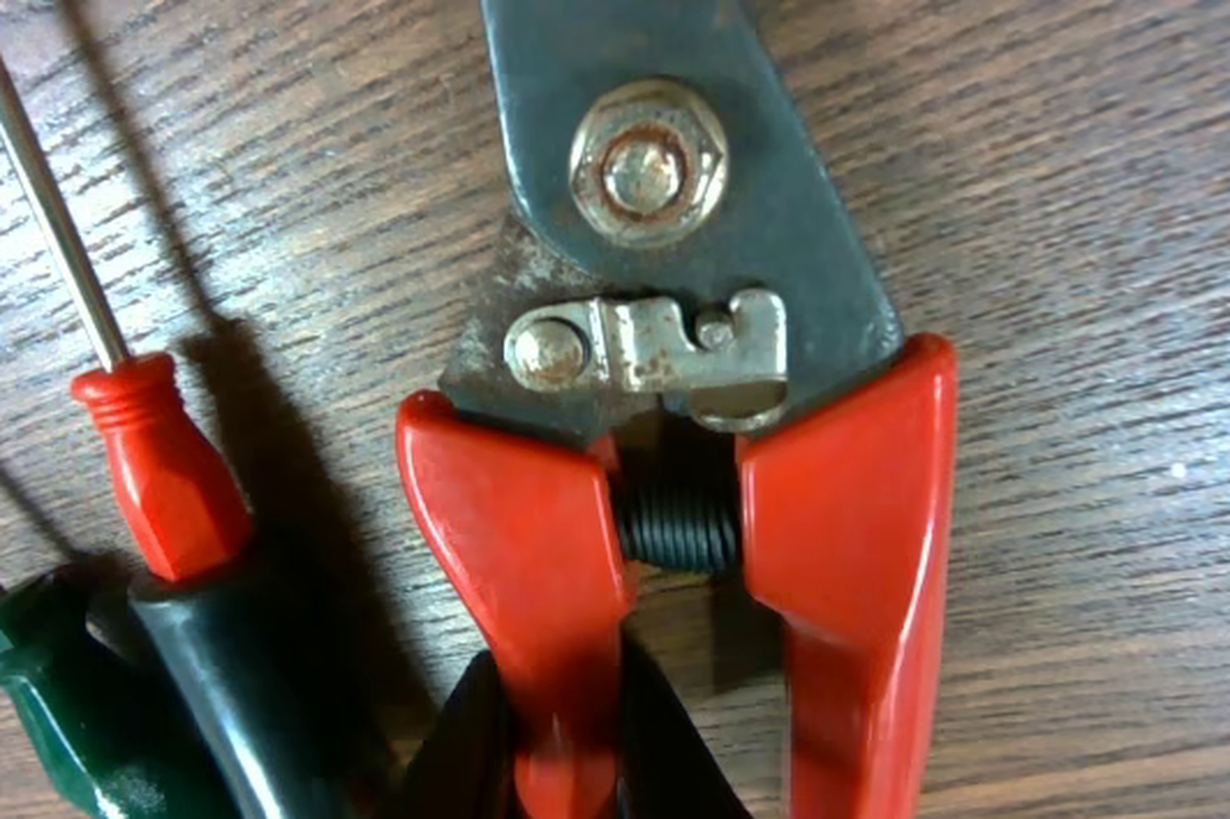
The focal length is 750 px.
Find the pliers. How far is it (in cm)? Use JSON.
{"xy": [680, 301], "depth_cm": 6.3}
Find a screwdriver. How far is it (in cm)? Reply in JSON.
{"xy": [121, 753], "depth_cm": 9.8}
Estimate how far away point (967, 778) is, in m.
0.10
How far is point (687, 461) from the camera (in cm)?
7.8
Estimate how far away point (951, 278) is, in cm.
7.1
